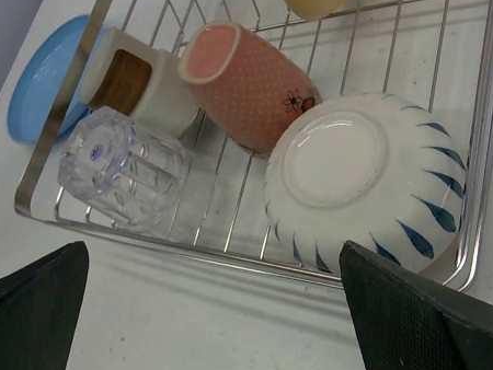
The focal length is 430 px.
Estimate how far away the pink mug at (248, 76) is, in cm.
25.3
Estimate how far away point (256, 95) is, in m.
0.251
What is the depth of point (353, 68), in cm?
32.6
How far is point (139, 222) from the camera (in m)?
0.296
